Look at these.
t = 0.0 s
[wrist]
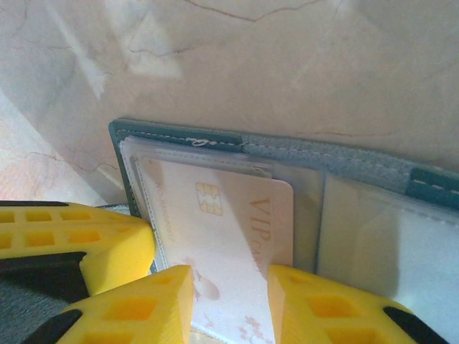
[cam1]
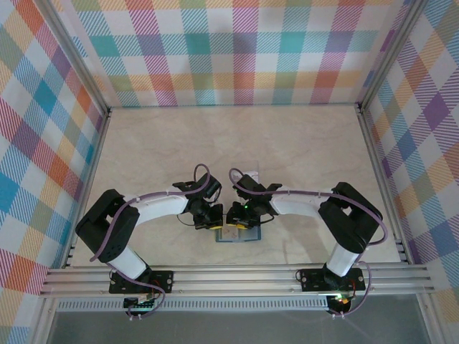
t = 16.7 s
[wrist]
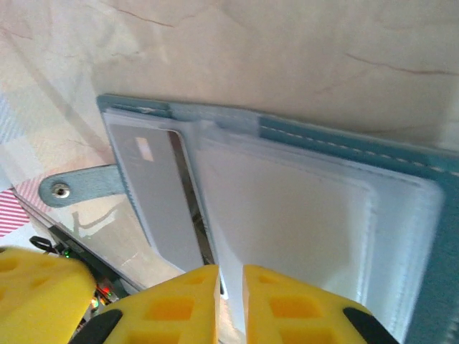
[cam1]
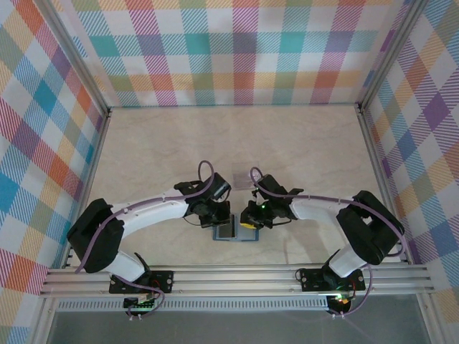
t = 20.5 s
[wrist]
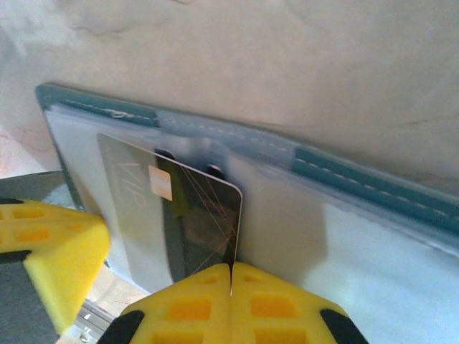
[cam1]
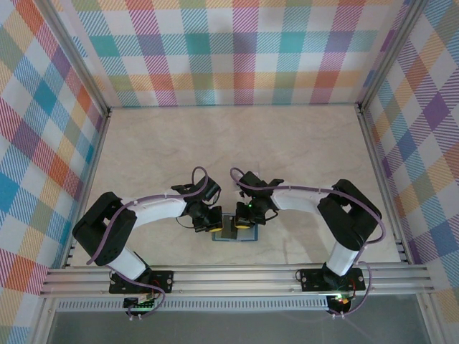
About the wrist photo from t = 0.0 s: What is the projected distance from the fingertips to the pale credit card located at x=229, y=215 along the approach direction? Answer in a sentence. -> Looking down the gripper's axis, the fingertips are behind the pale credit card located at x=229, y=215 by 0.9 centimetres.
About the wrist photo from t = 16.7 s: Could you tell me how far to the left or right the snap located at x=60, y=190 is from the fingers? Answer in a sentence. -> The lateral shift required before the jaws line up with the snap located at x=60, y=190 is 10.3 centimetres left.
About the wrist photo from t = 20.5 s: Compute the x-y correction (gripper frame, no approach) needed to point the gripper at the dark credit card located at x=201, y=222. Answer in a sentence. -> Lining up the fingers on the dark credit card located at x=201, y=222 means moving them 0.9 centimetres left and 1.9 centimetres up.
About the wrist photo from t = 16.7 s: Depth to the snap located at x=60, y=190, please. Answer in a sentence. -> As far as I can tell, the snap located at x=60, y=190 is 17.2 centimetres from the camera.
